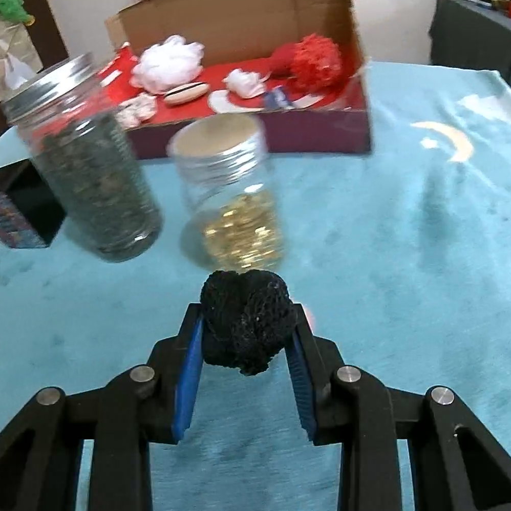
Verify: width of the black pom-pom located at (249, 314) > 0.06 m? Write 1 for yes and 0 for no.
0
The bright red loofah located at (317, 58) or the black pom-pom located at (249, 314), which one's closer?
the black pom-pom
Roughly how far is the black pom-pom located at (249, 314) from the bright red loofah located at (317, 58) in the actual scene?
270 mm
